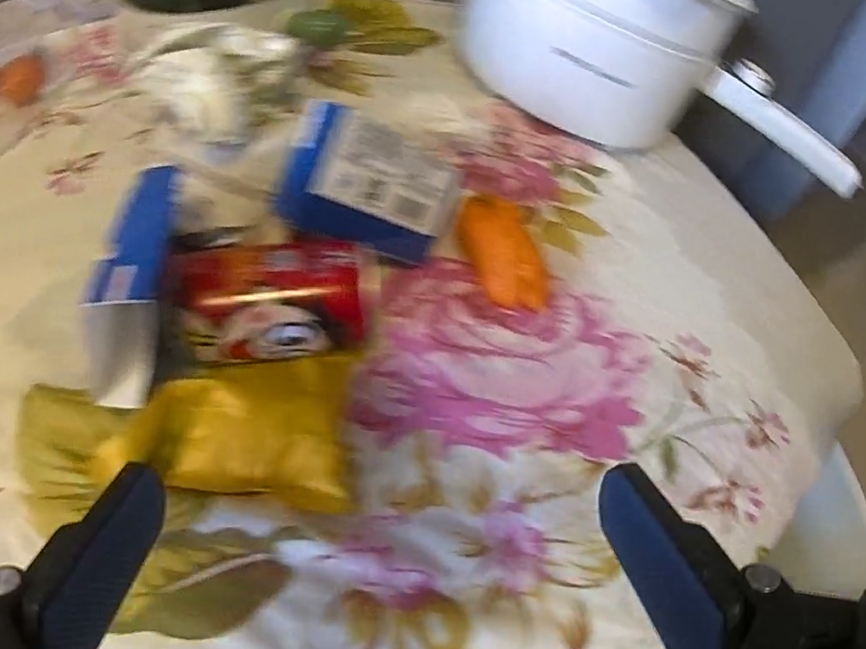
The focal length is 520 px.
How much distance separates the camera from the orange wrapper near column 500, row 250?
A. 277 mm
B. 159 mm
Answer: A
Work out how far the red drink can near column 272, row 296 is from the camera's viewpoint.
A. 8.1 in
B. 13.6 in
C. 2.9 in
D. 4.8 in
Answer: A
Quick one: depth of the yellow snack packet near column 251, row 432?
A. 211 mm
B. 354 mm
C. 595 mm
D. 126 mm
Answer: A
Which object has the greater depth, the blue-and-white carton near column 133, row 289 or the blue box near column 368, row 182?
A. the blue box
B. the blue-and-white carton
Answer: A
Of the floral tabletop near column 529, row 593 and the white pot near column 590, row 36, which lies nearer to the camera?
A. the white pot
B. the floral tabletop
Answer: B
